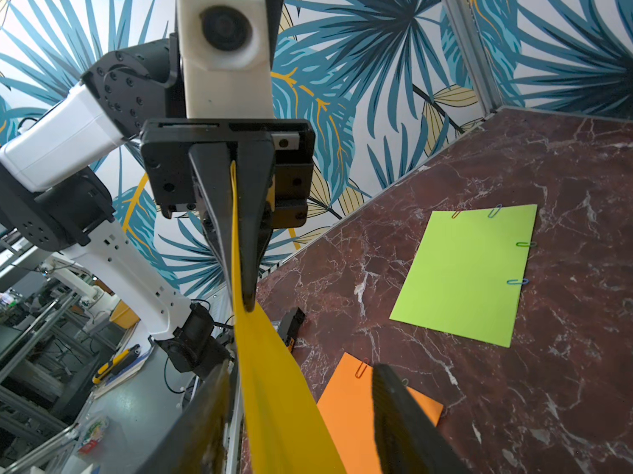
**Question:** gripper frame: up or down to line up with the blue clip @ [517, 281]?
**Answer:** down

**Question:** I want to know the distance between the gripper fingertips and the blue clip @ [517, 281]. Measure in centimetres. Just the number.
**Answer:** 36.5

